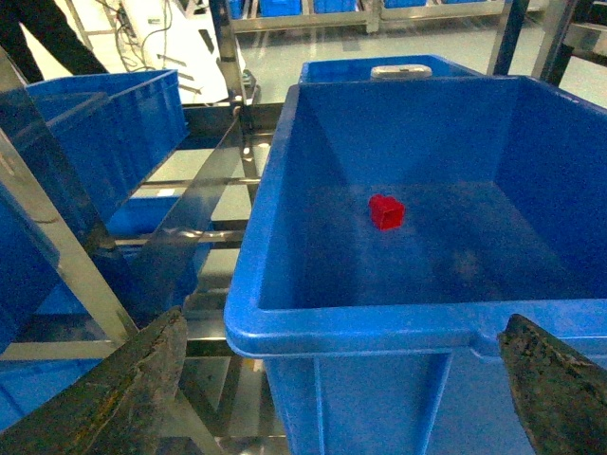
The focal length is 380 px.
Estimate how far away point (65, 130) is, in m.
0.481
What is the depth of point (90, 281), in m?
0.327
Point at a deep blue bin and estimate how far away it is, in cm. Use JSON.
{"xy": [352, 323], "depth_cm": 16.5}
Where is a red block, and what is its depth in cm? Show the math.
Position in the image: (385, 212)
Endpoints: (370, 212), (405, 212)
Size in the image = 405 − 370 = 35 px
Actual size ≈ 5.1 cm
Depth = focal length × actual size ÷ size in the image = 380 × 5.1 ÷ 35 = 55.4 cm
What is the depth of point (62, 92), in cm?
90.7
